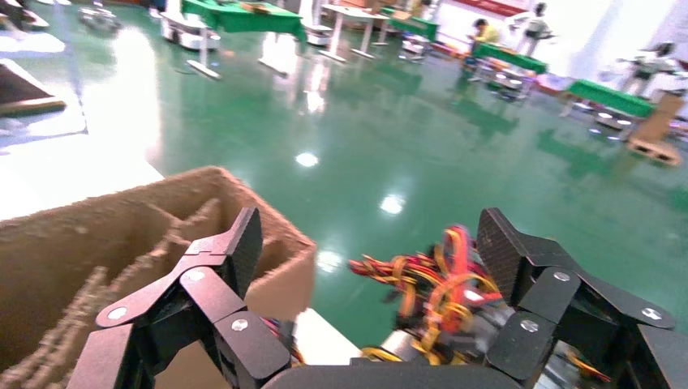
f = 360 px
**Between the surface at (66, 170) and the surface at (389, 207), how far is it? I need it in m.**
1.64 m

**Which is closer to where the photo was taken from, the surface at (359, 198) or the surface at (17, 164)?**
the surface at (17, 164)

**Between the surface at (66, 170) and the surface at (505, 180), which is nearer the lens?**
the surface at (66, 170)

